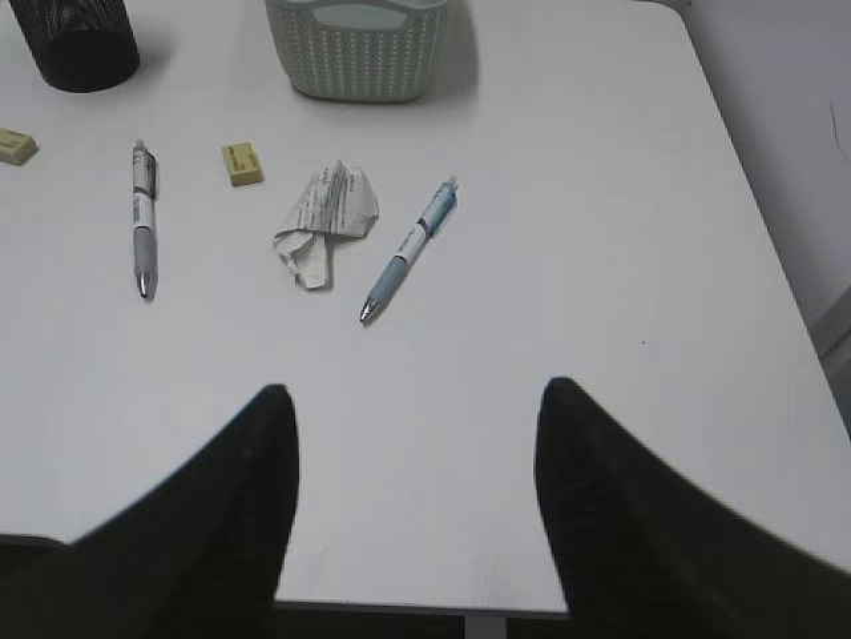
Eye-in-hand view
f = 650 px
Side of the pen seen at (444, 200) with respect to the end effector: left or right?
Going by the photo, right.

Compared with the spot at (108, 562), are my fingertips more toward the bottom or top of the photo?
The fingertips are nearer the top of the photo than the spot at (108, 562).

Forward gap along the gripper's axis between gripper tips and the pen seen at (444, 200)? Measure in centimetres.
35.1 cm in the pointing direction.

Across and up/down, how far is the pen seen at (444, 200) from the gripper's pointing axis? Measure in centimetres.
You'd move 2.3 cm right and 5.8 cm down.

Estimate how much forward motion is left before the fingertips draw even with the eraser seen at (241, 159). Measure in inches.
Something like 14.7 in.

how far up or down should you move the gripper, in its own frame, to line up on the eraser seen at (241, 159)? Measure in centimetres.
Move the gripper 3.3 cm down.

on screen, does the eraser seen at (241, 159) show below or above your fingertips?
The eraser seen at (241, 159) appears above the fingertips in the camera image.

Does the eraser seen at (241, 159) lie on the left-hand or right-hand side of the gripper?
Left, I think.

